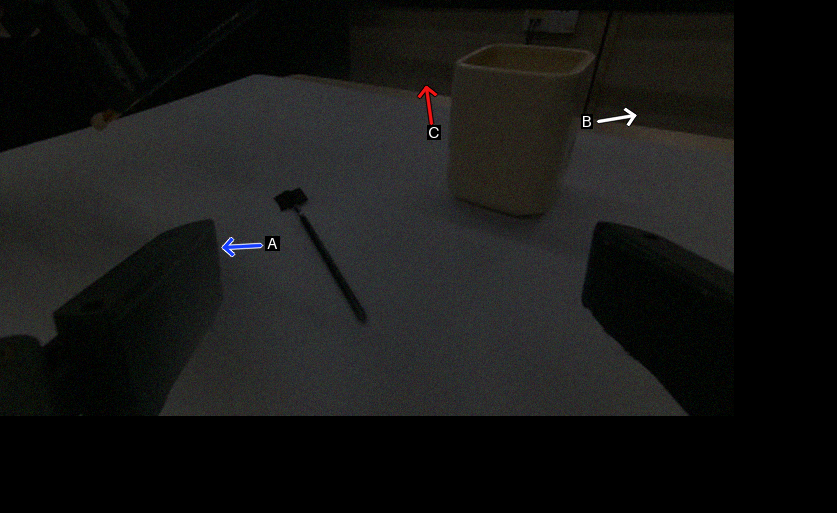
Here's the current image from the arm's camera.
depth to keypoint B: 130 cm
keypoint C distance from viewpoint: 169 cm
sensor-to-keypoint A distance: 28 cm
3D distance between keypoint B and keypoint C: 80 cm
